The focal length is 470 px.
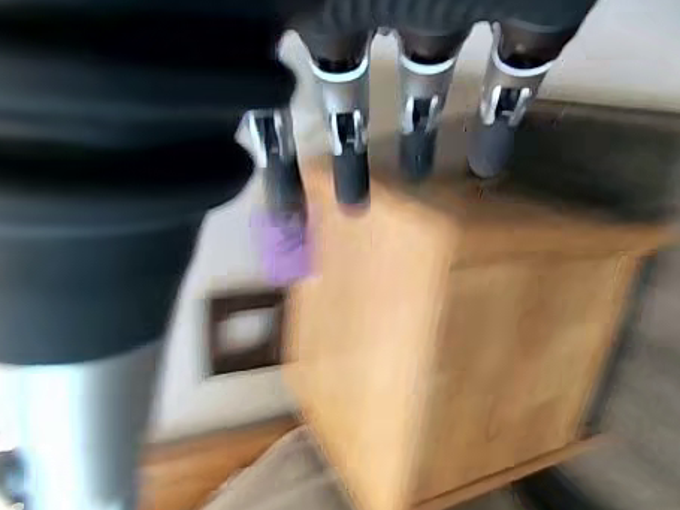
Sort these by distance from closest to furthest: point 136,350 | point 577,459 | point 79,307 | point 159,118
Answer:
point 159,118 < point 79,307 < point 136,350 < point 577,459

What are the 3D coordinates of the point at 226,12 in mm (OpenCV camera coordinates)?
(-15, -32, 63)

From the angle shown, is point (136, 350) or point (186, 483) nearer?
point (136, 350)

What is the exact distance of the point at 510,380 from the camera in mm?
610

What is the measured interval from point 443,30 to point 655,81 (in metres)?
0.631

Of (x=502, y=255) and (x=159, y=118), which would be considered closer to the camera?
(x=159, y=118)

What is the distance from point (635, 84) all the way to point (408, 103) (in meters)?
0.599

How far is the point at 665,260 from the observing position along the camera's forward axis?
63.5 cm

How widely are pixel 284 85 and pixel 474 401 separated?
580mm

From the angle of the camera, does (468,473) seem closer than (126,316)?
No

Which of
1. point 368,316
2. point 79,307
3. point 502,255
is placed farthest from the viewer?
point 368,316

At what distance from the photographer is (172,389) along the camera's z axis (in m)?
0.862

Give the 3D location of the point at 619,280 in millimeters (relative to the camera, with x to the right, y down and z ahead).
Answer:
(388, 35, 651)

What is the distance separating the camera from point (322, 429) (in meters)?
0.726

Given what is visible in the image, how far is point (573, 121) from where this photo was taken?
0.731m

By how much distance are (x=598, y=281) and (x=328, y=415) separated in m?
0.426

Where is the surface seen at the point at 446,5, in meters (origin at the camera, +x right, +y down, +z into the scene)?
(0.017, -0.041, 0.076)

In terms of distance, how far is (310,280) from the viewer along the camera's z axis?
72.8 centimetres

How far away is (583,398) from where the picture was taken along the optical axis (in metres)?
0.711

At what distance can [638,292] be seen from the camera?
0.668 meters

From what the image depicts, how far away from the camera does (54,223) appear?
0.086 metres

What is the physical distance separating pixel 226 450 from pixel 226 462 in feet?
0.081

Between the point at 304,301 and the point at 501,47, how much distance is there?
2.166 feet
